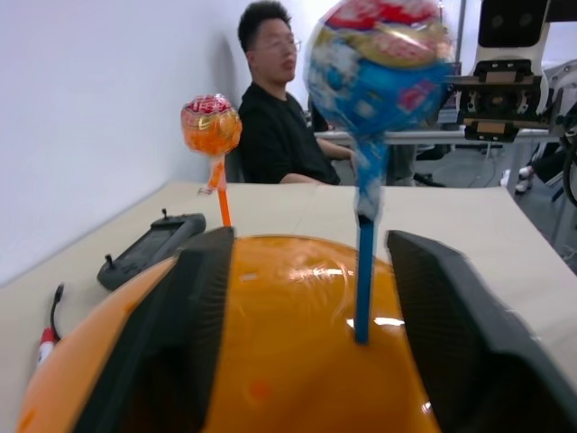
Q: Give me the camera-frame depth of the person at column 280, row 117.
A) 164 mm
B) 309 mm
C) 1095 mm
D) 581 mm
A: C)
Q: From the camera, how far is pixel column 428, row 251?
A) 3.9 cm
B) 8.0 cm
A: B)
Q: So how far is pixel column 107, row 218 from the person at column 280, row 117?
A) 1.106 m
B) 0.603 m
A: B)
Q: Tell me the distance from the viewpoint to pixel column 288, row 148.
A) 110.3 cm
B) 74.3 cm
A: A)
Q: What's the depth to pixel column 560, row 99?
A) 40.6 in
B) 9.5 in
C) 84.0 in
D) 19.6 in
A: B)
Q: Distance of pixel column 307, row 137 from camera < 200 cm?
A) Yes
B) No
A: A)
